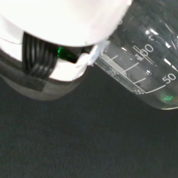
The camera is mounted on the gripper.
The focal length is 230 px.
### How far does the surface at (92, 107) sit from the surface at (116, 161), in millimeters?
82 millimeters.

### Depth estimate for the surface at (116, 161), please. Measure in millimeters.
301 millimeters.

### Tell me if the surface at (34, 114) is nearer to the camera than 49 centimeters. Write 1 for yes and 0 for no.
1

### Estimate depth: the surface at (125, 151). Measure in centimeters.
30.7 centimeters.

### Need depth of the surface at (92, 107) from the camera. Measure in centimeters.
28.4 centimeters.

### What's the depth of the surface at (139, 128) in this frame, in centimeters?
31.6 centimeters.

